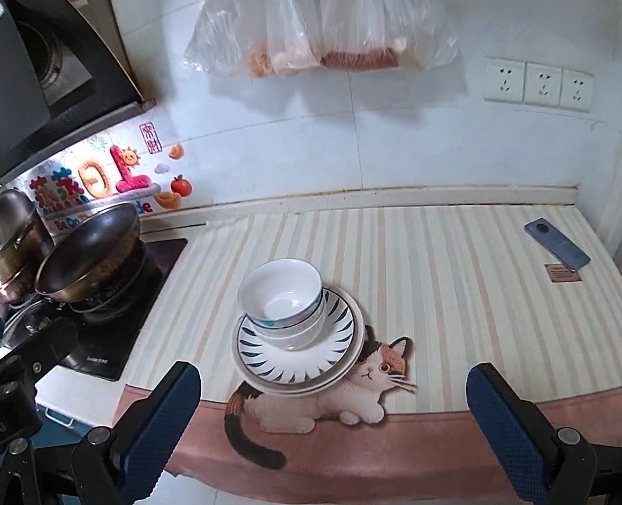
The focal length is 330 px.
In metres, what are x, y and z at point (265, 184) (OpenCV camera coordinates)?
(-0.104, -0.155, 0.740)

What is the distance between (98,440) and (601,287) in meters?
0.70

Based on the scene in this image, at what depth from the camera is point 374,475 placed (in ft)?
1.09

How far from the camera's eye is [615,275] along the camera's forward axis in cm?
44.2

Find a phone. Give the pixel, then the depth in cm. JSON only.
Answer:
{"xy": [557, 243], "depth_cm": 53.4}

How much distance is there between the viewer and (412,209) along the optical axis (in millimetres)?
699

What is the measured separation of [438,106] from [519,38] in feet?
0.73

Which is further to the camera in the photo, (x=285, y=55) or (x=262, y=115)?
(x=262, y=115)

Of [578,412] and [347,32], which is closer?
[578,412]

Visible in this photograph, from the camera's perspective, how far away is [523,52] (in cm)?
43.6

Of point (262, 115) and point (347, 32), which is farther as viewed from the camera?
point (262, 115)

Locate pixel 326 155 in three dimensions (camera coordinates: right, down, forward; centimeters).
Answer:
(3.1, -20.3, 67.2)

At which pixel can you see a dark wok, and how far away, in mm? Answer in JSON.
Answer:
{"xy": [89, 251], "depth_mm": 684}

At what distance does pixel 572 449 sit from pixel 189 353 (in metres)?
0.56

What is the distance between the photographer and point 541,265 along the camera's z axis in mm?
511

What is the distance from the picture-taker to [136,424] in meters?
0.07

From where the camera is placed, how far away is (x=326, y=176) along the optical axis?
0.71m

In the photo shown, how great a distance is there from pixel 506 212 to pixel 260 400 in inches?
24.61

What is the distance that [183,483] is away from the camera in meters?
0.97
